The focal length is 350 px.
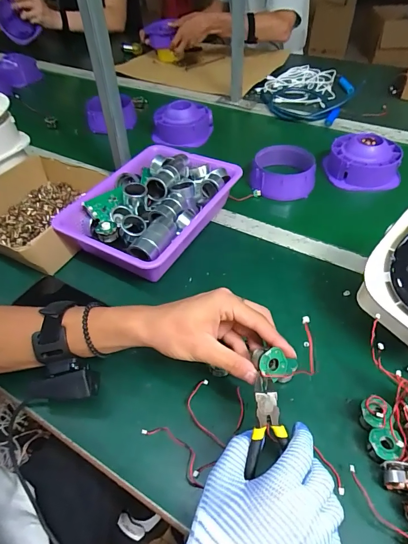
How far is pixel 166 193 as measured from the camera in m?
0.545

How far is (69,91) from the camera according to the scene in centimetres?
121.9

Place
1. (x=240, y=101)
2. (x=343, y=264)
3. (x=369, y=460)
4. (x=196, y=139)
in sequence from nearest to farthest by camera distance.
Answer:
(x=369, y=460), (x=343, y=264), (x=196, y=139), (x=240, y=101)

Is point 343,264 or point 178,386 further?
point 343,264

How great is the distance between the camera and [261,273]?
530mm

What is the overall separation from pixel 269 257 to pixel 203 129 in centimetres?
37.7

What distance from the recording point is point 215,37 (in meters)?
1.046

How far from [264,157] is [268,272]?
0.942 ft

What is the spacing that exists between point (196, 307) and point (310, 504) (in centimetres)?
19.0

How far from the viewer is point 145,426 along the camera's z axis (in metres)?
0.378

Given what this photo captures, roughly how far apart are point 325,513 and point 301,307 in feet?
0.834

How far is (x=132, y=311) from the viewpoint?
361 millimetres

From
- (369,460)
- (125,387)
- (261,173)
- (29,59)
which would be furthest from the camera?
(29,59)

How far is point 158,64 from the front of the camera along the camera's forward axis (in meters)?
1.054

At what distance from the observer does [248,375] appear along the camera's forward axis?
333mm

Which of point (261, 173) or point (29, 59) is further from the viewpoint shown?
point (29, 59)

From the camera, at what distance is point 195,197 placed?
0.555 meters

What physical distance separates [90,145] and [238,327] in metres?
0.681

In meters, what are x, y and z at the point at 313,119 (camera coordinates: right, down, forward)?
(0.261, -0.362, 0.828)

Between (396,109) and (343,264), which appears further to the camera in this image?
(396,109)

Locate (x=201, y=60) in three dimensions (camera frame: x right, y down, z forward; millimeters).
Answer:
(-8, -621, 1024)

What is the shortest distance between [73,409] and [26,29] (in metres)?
1.199

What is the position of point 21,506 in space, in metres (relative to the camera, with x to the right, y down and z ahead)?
(-0.235, 0.302, 0.448)
